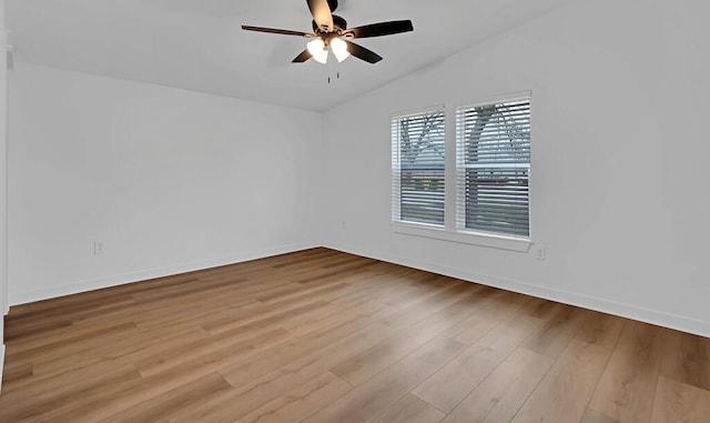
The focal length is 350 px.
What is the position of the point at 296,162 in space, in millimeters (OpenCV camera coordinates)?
(-942, -789, 5688)

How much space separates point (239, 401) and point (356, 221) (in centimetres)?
379

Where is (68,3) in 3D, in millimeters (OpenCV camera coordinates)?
(-2130, -1541, 2613)

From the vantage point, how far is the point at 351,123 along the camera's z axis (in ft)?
18.1

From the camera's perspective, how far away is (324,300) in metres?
3.48

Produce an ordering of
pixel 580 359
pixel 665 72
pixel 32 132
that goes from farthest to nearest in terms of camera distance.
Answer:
pixel 32 132 → pixel 665 72 → pixel 580 359

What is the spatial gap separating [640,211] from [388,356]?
2470mm

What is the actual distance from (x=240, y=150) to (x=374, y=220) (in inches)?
85.7

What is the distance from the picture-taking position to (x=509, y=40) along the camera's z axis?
12.0ft

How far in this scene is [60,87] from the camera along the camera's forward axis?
3523mm

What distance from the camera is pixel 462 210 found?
423 cm

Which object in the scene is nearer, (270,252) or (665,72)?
(665,72)

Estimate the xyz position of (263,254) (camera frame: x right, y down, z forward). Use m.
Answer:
(-1.38, 0.65, 5.31)

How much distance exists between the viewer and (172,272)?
14.4ft

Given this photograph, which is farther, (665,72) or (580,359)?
(665,72)

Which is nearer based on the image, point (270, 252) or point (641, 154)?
point (641, 154)

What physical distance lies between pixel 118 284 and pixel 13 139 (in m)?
1.72

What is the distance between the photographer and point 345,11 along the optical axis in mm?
3057

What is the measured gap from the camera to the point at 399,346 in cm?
254

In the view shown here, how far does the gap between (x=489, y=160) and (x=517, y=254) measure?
42.3 inches

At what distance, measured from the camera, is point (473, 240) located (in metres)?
4.06

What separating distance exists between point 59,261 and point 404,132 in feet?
13.9

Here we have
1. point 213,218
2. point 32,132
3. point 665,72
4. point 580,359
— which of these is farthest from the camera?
point 213,218
